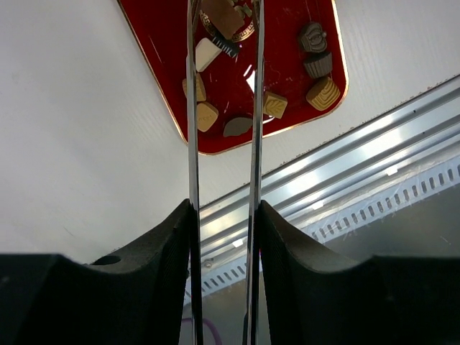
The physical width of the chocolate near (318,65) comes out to 2 centimetres.
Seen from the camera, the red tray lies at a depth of 25 centimetres.
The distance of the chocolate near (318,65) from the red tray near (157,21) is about 15 centimetres.
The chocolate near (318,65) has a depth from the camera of 25 centimetres.
